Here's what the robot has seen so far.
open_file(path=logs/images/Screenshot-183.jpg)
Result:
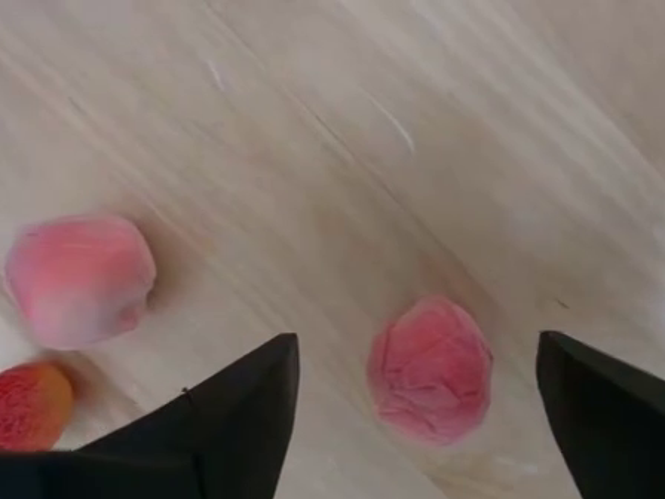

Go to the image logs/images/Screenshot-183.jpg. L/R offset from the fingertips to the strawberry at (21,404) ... 10.2 centimeters to the left
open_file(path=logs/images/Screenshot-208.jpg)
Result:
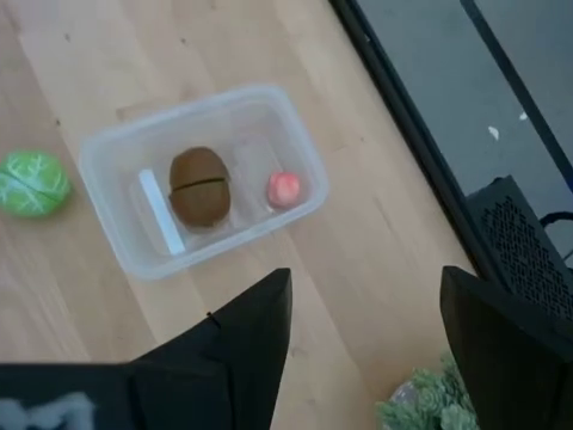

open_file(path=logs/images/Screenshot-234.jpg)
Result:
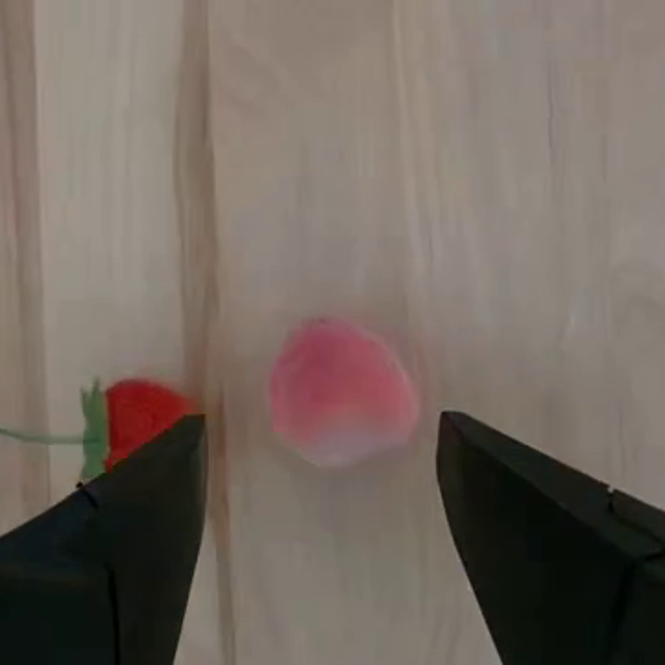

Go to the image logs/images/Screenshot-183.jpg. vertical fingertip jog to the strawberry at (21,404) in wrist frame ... 2.1 centimeters down
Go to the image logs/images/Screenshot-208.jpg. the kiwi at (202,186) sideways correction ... 11.0 centimeters to the left
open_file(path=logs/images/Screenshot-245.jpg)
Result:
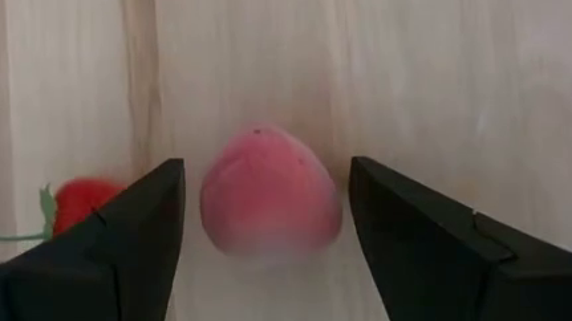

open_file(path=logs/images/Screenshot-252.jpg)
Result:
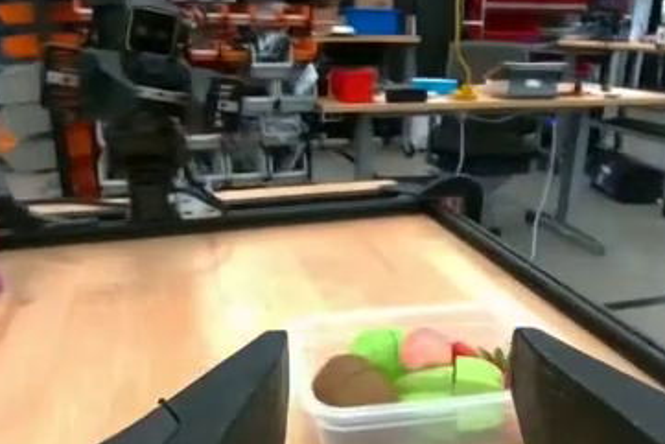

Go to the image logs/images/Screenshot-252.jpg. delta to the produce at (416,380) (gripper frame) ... 3.6 centimeters to the right, 15.1 centimeters down, 22.6 centimeters forward
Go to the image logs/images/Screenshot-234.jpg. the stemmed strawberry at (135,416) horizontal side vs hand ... left
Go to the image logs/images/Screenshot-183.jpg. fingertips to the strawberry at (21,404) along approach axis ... 0.8 centimeters
